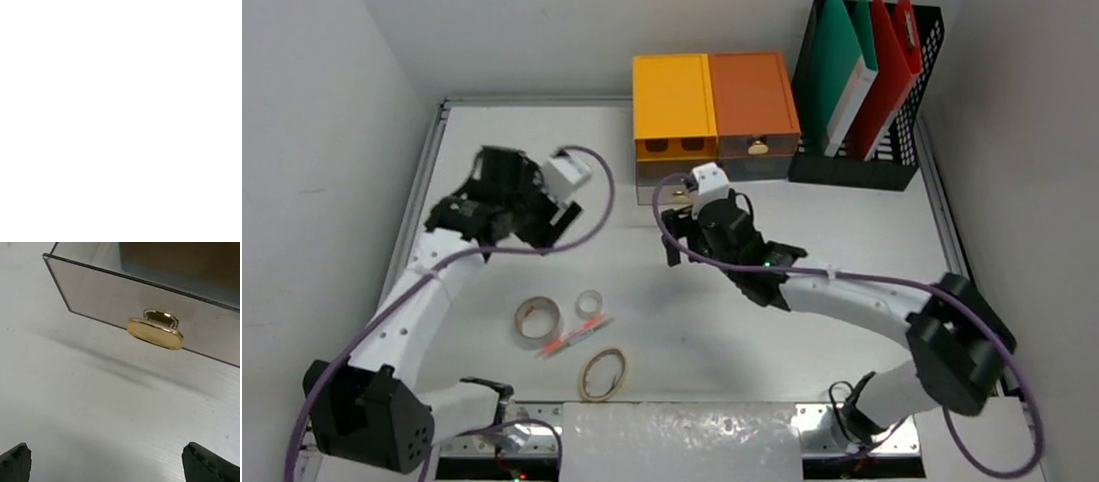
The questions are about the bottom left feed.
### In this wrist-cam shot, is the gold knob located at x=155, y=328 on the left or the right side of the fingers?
Right.

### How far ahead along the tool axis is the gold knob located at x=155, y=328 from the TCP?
7.3 centimetres.

